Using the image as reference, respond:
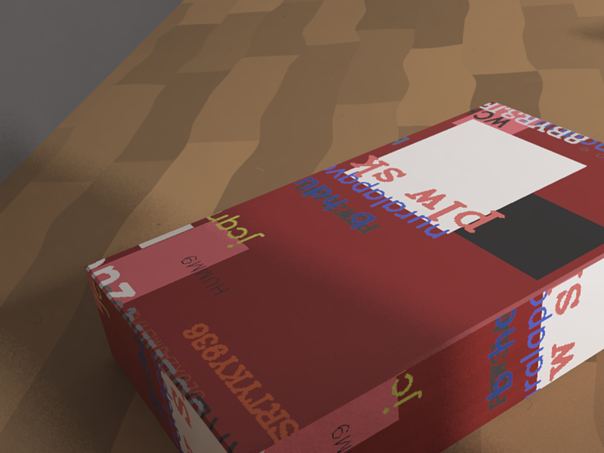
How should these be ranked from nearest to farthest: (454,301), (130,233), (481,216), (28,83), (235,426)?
(235,426)
(454,301)
(481,216)
(130,233)
(28,83)

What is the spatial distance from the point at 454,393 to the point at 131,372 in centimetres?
9.3

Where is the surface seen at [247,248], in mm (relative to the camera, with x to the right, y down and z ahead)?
(-16, 6, 224)

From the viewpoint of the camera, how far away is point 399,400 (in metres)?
0.178

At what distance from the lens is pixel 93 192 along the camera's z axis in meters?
0.341

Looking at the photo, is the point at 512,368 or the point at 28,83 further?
the point at 28,83

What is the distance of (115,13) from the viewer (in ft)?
1.574

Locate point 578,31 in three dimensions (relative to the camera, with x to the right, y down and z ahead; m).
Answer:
(0.160, -0.113, 0.447)

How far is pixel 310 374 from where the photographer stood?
0.577 ft

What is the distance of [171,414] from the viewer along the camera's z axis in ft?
0.646

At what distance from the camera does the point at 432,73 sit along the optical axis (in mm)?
416

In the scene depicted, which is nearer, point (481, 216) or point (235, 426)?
point (235, 426)

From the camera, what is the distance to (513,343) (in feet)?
0.640

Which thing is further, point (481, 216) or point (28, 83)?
point (28, 83)

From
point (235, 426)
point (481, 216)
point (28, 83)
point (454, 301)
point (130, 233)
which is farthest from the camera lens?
point (28, 83)

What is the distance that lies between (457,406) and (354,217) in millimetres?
66

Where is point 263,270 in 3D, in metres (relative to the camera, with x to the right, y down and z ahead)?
(-0.011, 0.012, 0.213)

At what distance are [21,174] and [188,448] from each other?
21.5cm

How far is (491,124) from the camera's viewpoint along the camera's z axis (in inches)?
10.85

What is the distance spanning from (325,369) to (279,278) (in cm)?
3.9

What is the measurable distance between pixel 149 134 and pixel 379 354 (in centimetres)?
24.1

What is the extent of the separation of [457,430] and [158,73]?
1.074ft

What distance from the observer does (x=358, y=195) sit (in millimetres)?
243
